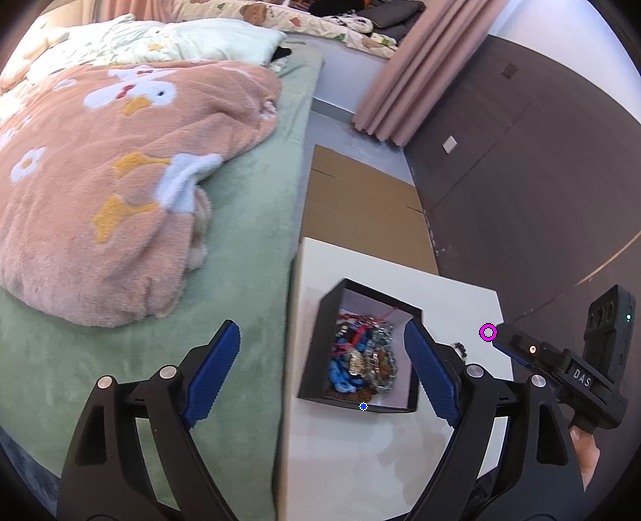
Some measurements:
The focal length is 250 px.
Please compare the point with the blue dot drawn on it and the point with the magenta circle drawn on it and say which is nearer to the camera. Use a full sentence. Of the point with the blue dot drawn on it and the point with the magenta circle drawn on it, the one in front from the camera's view is the point with the blue dot drawn on it.
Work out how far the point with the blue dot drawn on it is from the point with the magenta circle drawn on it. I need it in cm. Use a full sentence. Between the point with the blue dot drawn on it and the point with the magenta circle drawn on it, the distance is 34.3 centimeters.
